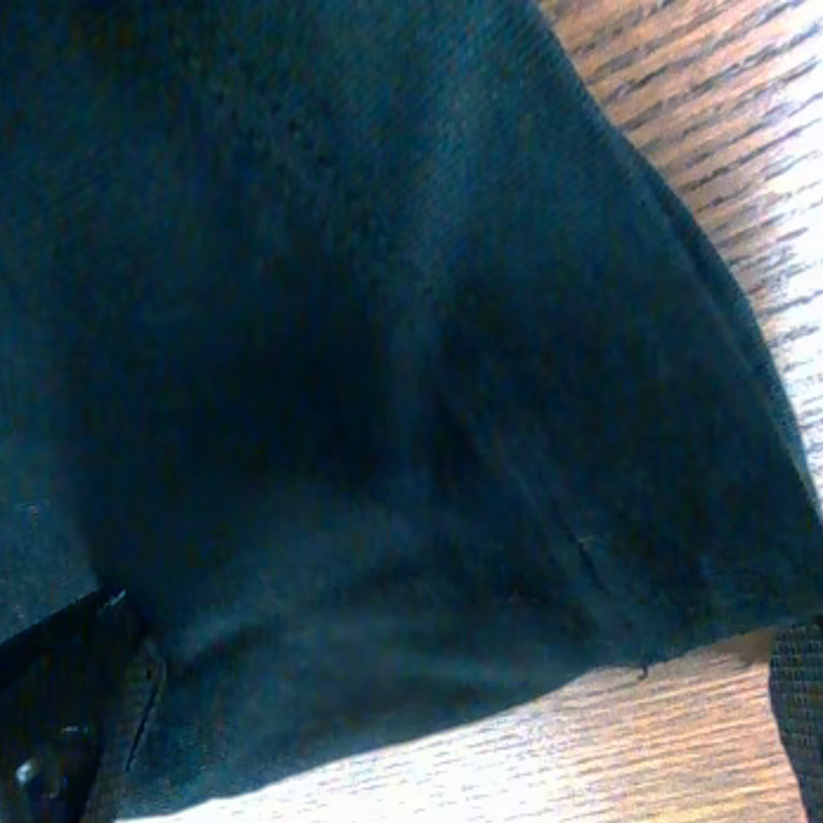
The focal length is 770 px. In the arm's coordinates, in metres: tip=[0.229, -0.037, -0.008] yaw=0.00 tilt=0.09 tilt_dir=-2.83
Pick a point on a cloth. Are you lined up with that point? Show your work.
Cloth: pixel (232, 320)
Where the gripper would land: (459, 686)
Offset right in the image ≈ -0.022 m
Offset up in the image ≈ 0.049 m
Image right, in the arm's axes = (cos(yaw), sin(yaw)) = (cos(0.00), sin(0.00)) = (1.000, 0.000)
Image up, in the arm's axes = (-sin(yaw), cos(yaw)) = (0.000, 1.000)
Move = offset right × image right + offset up × image up = -0.022 × (1.000, 0.000) + 0.049 × (0.000, 1.000) = (-0.022, 0.049) m
Target = tip + move = (0.229, -0.037) + (-0.022, 0.049) = (0.207, 0.012) m
Length of the move = √((-0.022)² + 0.049²) = 0.054 m
Lined up (within 0.02 m)? 0.054 ≥ 0.02, so no
